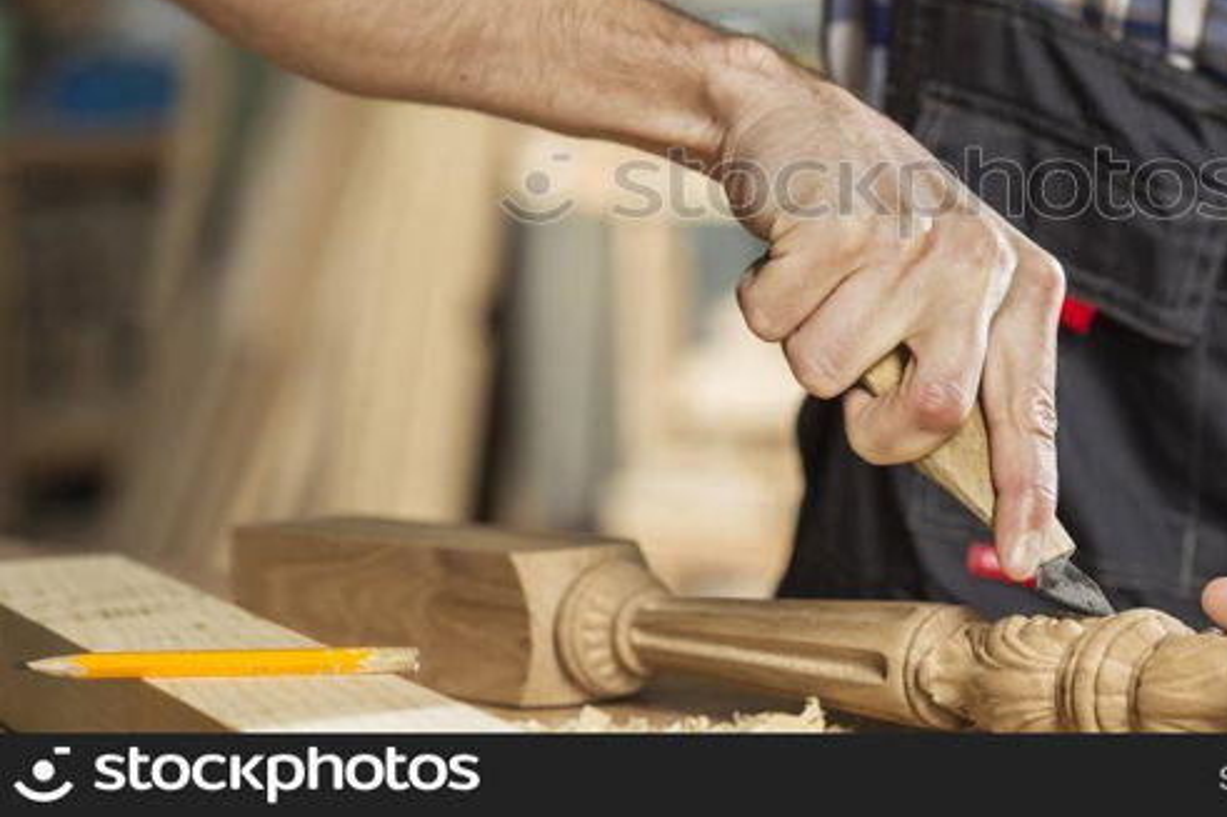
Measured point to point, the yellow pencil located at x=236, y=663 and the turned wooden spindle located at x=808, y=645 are 0.2m apart.
